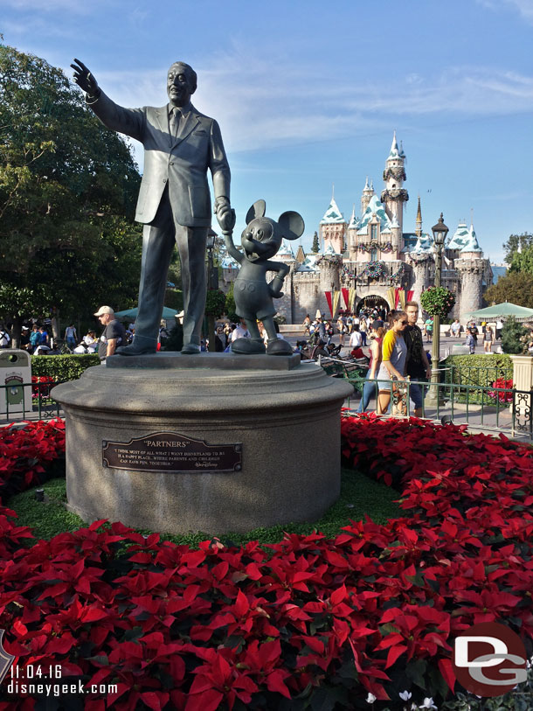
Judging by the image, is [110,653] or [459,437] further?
[459,437]

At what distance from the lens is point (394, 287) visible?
245 feet

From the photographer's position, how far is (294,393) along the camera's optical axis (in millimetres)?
4121

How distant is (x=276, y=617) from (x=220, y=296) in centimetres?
1320

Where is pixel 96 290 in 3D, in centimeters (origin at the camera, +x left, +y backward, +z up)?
(661, -2330, 252)

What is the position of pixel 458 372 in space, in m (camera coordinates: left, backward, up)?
(-4.78, -14.91, -0.44)

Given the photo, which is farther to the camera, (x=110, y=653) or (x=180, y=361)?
(x=180, y=361)

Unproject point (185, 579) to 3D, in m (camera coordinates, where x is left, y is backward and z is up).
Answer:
(0.40, -2.98, -1.11)

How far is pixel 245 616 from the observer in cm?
267

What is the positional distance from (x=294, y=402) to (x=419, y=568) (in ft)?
4.30

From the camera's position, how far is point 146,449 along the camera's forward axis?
13.0 feet

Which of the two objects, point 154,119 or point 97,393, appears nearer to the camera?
point 97,393

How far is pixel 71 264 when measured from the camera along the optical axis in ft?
74.0

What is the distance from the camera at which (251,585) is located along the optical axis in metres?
2.98

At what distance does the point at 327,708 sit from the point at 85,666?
0.98 metres

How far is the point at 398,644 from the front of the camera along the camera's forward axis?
2.47 meters

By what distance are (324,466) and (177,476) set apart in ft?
3.75

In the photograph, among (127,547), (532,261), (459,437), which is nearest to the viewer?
(127,547)

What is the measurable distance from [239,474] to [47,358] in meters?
11.8

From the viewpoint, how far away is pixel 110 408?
3953mm

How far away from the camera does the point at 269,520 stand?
4109mm

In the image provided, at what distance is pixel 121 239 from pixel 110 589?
2169cm

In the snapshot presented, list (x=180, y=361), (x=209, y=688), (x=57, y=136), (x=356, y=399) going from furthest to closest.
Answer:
(x=57, y=136), (x=356, y=399), (x=180, y=361), (x=209, y=688)
